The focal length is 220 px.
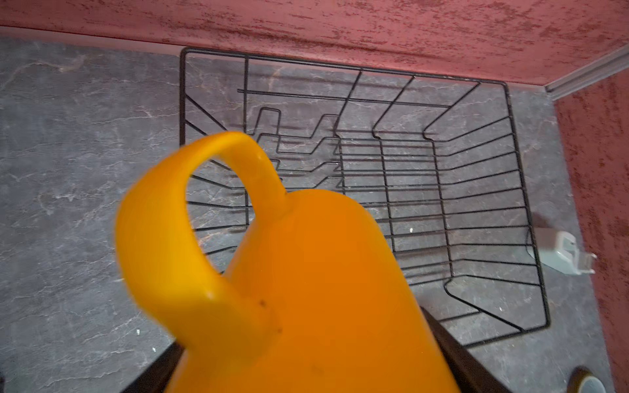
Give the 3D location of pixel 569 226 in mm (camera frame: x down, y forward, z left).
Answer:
(66, 499, -585)

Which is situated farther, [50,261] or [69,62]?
[69,62]

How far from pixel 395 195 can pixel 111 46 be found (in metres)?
0.489

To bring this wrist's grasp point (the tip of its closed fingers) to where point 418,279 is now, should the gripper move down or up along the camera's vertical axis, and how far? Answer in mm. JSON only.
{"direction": "down", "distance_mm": 89}

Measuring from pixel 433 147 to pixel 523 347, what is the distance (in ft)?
1.315

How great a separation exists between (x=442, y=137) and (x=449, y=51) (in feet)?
0.488

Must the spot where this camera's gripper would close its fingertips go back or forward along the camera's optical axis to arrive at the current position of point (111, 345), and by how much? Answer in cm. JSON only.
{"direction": "forward", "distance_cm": 17.5}

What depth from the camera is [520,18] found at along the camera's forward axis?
35.9 centimetres

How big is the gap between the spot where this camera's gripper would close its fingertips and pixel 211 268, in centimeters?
6.6

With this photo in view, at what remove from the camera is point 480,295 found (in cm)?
41.4

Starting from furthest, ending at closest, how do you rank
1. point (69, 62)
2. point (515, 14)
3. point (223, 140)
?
point (515, 14)
point (69, 62)
point (223, 140)

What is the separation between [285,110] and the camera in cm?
36.8

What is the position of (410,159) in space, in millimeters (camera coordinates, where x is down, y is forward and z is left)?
(-62, 415, -185)

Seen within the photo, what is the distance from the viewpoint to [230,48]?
0.370 meters

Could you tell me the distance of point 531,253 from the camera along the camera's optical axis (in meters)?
0.453

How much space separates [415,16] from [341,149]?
0.713ft

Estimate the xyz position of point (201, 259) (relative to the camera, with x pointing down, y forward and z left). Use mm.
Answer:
(12, 43, 21)

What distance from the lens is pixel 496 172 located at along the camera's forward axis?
46.6cm

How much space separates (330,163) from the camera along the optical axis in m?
0.372

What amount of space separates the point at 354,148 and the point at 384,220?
128 millimetres

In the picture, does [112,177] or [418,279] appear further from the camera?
[418,279]

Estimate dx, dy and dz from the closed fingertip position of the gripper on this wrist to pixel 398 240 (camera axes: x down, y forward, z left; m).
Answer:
(0.025, 0.291, -0.151)

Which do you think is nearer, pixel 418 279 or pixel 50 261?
pixel 50 261

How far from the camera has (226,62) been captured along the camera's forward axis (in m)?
0.355

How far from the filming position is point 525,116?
1.679 ft

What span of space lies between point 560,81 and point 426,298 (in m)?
0.631

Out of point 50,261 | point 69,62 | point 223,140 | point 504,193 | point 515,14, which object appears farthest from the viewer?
point 504,193
